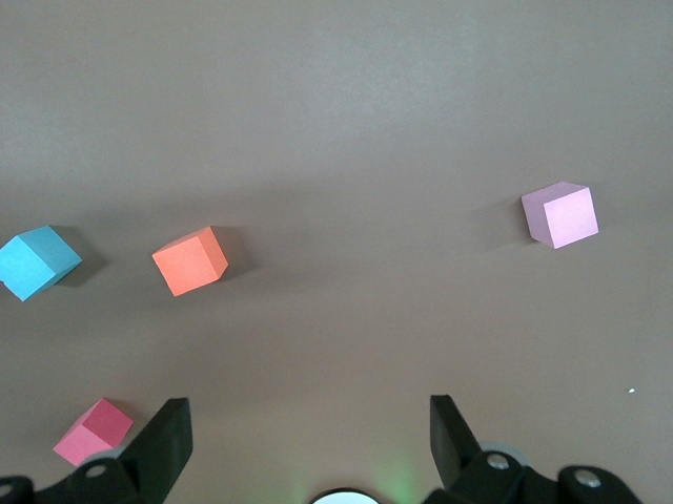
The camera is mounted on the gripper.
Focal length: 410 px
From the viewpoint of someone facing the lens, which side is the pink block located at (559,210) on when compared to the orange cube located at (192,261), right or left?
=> Left
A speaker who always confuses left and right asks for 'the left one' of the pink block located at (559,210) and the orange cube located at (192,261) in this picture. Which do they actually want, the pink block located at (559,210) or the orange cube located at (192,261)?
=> The pink block
